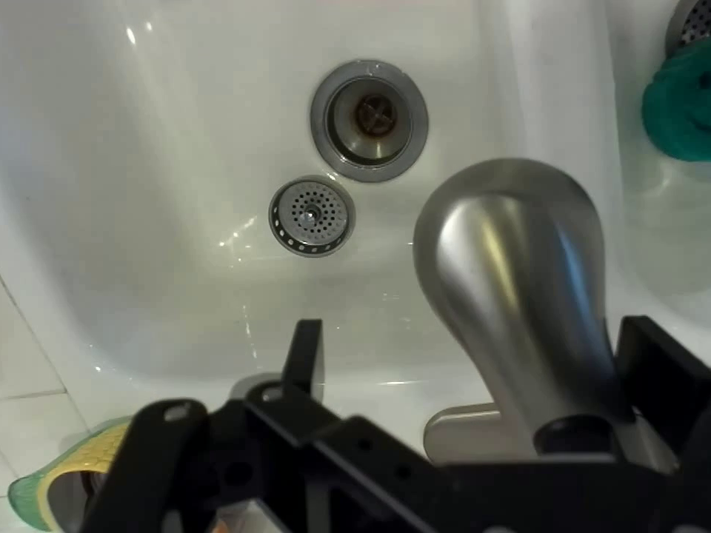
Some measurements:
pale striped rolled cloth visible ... no
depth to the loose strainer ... 55 centimeters
